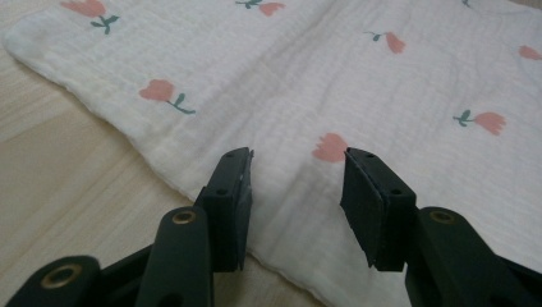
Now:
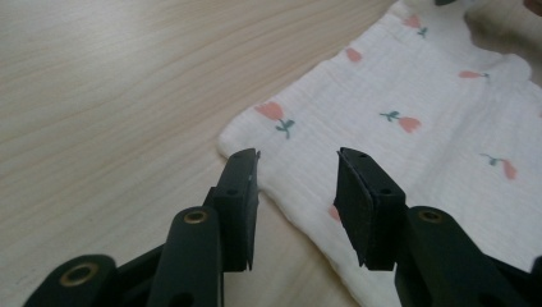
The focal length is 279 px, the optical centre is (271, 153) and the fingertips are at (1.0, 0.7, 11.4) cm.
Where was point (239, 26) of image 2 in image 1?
out of view
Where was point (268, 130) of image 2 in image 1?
[79, 26]
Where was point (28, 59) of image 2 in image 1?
out of view
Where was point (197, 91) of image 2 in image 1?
out of view
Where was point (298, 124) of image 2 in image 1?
[124, 19]
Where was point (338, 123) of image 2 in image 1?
[178, 15]
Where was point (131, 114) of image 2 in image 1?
out of view
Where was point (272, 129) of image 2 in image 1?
[86, 25]
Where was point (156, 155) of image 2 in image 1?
out of view
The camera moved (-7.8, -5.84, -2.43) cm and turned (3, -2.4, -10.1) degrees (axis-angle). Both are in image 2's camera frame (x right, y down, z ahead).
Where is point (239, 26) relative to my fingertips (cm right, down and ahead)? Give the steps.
In image 1: out of view, so can't triangulate
Depth ≈ 21.8 cm
Right of the camera = (x − centre x) × depth ÷ focal length = (239 − 271) × 21.8 ÷ 279 = -2.5 cm
Down from the camera = (y − centre y) × depth ÷ focal length = (26 − 153) × 21.8 ÷ 279 = -9.9 cm
Offset = (right, down, depth) − fingertips = (-2.5, -9.9, 21.8) − (1.0, 0.7, 11.4) = (-3.5, -10.6, 10.4) cm
Between the fingers? no
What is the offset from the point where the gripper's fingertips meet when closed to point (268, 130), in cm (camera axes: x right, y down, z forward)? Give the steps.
In image 1: (79, 26)
Lens distortion: small
With the camera's turn undone = (79, 26) rotated by (-3, 2.4, 10.1) degrees = (123, 17)
Parallax in x = 123 − 268 = -145 px
Pixels from centre = 123 − 271 = -148 px
Depth = (focal length × move right − pixels from centre × move ahead) ÷ parallax = (279 × (-7.8) − (-148) × (-2.43)) ÷ (-145) = (-2176.2 − 359.64) ÷ (-145) = -2535.84 ÷ (-145) = 17.5 cm
Right of the camera = (x − centre x) × depth ÷ focal length = (268 − 271) × 17.5 ÷ 279 = -0.2 cm
Down from the camera = (y − centre y) × depth ÷ focal length = (130 − 153) × 17.5 ÷ 279 = -1.4 cm
Offset = (right, down, depth) − fingertips = (-0.2, -1.4, 17.5) − (1.0, 0.7, 11.4) = (-1.2, -2.1, 6.1) cm
Between the fingers? no
